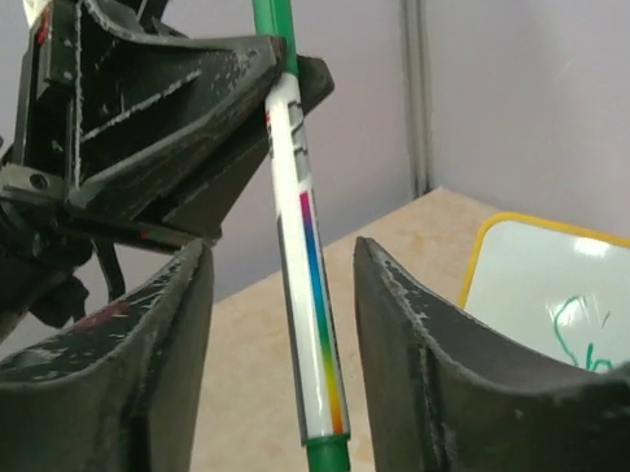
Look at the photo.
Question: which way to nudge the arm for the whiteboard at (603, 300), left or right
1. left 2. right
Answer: 2

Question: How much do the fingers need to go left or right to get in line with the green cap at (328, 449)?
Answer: right 1.0 cm

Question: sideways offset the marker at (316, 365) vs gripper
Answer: right 0.8 cm

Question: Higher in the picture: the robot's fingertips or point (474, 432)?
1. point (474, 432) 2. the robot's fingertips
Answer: 2

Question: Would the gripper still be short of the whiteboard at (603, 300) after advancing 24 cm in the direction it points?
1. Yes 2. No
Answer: 2

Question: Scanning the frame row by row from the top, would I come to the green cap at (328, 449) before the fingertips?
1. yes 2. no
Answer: 2

